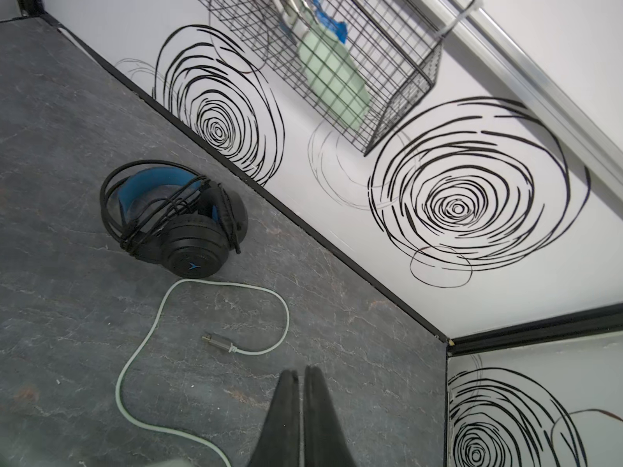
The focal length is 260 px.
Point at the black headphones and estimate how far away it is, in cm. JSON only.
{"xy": [215, 227], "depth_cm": 38.1}
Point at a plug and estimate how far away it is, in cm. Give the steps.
Position in the image: (217, 341)
Edge pixels: (203, 335), (234, 348)
Size in the image = sqrt((234 - 203)^2 + (348 - 335)^2) = 34 px
Physical size: about 5.0 cm
Depth = focal length * physical size / size in the image = 260 * 5.0 / 34 = 38.2 cm
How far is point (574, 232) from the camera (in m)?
0.413
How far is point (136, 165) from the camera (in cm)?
43.9
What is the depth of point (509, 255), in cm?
48.1
